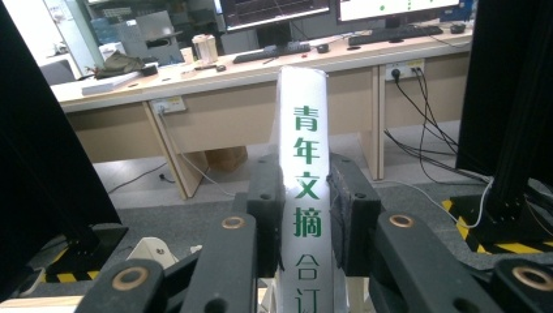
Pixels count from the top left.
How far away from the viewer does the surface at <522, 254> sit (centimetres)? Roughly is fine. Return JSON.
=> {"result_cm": 110}
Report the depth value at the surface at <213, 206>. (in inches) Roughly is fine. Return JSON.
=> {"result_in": 67}
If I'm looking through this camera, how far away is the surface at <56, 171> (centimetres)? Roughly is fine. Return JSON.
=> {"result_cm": 132}
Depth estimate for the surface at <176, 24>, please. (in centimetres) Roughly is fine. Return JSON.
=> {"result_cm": 460}
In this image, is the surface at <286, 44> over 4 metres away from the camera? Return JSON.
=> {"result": false}
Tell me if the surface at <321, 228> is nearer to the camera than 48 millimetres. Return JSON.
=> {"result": false}
